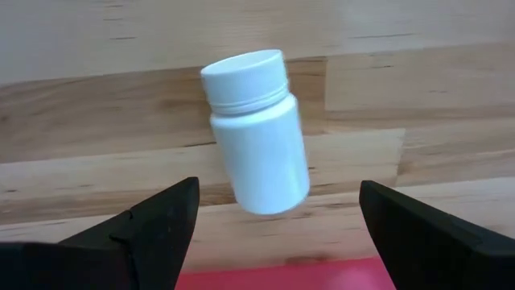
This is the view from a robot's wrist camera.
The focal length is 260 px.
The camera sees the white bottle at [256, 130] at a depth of 10.6 cm.
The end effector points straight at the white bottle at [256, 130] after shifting 1.1 cm left and 2.6 cm up.
